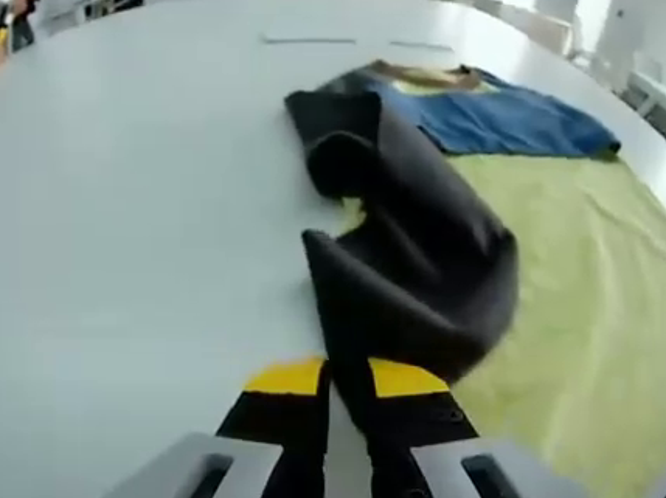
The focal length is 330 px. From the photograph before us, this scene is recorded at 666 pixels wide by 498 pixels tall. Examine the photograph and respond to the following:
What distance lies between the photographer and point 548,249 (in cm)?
17.7

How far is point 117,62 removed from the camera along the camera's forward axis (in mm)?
343

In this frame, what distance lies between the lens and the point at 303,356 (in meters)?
0.142

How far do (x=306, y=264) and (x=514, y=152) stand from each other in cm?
19.7

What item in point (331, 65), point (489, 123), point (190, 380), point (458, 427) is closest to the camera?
point (458, 427)

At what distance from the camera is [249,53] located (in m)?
0.344

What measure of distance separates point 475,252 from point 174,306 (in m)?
0.157

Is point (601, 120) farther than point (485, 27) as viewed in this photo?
No

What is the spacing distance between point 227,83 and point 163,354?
0.867 ft

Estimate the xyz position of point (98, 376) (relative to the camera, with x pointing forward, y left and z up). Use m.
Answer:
(0.122, 0.114, -0.065)

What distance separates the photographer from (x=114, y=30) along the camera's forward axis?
484mm

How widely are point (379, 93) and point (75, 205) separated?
0.245 meters

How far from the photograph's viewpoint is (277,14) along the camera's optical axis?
0.486 metres

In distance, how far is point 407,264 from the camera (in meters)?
0.165

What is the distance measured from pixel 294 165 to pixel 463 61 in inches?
13.62

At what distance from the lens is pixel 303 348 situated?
0.144 m

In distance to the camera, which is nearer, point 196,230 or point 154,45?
point 196,230

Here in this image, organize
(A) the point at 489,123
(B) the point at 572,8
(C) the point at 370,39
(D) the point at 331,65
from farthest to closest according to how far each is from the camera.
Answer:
(B) the point at 572,8 > (C) the point at 370,39 > (D) the point at 331,65 > (A) the point at 489,123

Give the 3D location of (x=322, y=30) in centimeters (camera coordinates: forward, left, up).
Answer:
(42.1, 1.9, 33.0)

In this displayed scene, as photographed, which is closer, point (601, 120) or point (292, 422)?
point (292, 422)

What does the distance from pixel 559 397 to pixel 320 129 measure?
21.8 cm

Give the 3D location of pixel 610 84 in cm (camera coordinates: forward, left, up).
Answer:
(200.8, -267.3, 151.4)

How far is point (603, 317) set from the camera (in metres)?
0.150
